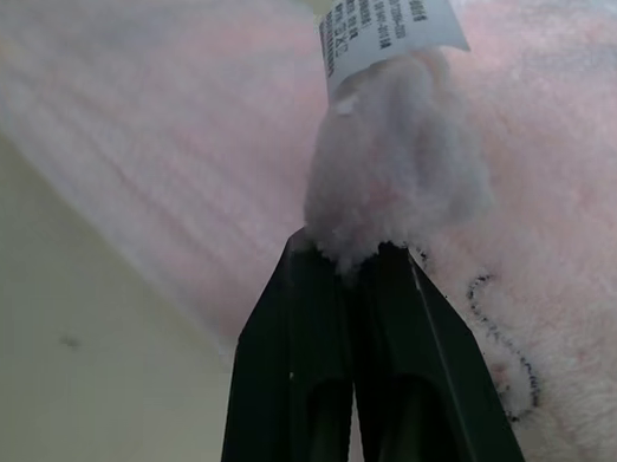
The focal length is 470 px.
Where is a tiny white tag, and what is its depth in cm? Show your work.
Pixel: (397, 13)
Endpoints: (321, 47), (449, 4)
Span in the image = sqrt((449 - 321)^2 + (47 - 4)^2) = 135 px
Physical span ≈ 2.5 cm
Distance = focal length * physical span / span in the image = 470 * 2.5 / 135 = 8.7 cm
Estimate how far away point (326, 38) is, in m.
0.096
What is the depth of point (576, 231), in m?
0.097
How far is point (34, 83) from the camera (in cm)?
18.5
